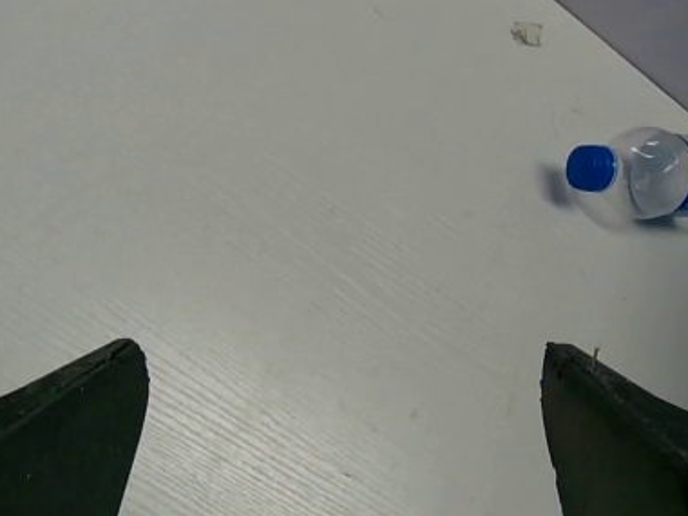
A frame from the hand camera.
<question>how far is pixel (238, 205) from pixel (187, 411) in real life
(A) 118 mm (B) 21 mm (C) 66 mm (D) 37 mm</question>
<answer>(A)</answer>
<question>Find the depth of pixel (225, 11).
(A) 443 mm (B) 1219 mm (C) 735 mm (D) 2021 mm</question>
<answer>(A)</answer>
<question>Next, the distance between pixel (0, 321) and pixel (225, 11).
(A) 228 mm (B) 484 mm (C) 107 mm</question>
<answer>(A)</answer>
<question>Quick one: depth of pixel (411, 42)?
(A) 490 mm (B) 187 mm (C) 302 mm (D) 793 mm</question>
<answer>(A)</answer>
